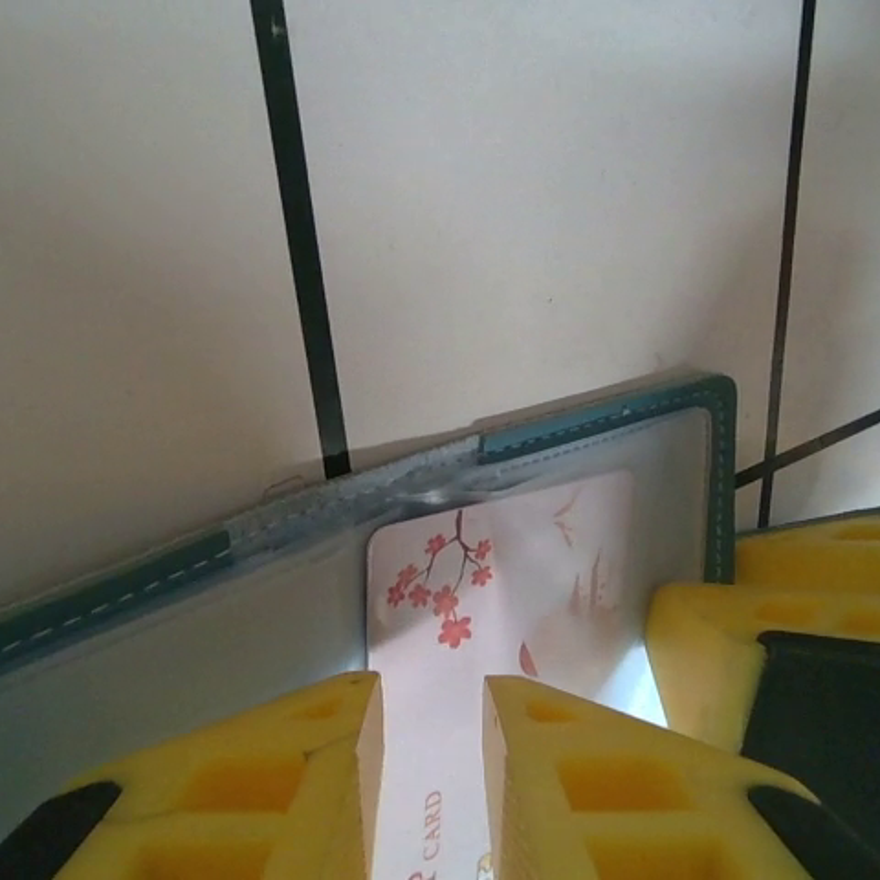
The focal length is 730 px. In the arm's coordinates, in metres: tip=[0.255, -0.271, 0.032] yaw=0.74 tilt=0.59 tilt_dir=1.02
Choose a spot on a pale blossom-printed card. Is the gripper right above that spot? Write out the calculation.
Pale blossom-printed card: at (508, 587)
Spot straight below the gripper: (365, 641)
Gap right in the picture ≈ 0.027 m
Gap up in the picture ≈ 0.001 m
Picture right, in the arm's axes = (cos(yaw), sin(yaw)) = (cos(0.74), sin(0.74)) = (0.738, 0.674)
Picture up, in the arm's axes = (-sin(yaw), cos(yaw)) = (-0.674, 0.738)
Move = gap right * picture right + gap up * picture up = 0.027 * (0.738, 0.674) + 0.001 * (-0.674, 0.738) = (0.019, 0.019) m
Goal = tip + move = (0.255, -0.271) + (0.019, 0.019) = (0.274, -0.252) m
Length of the move = sqrt(0.019^2 + 0.019^2) = 0.027 m
Lined up (within 0.02 m)? 0.027 >= 0.02, so no
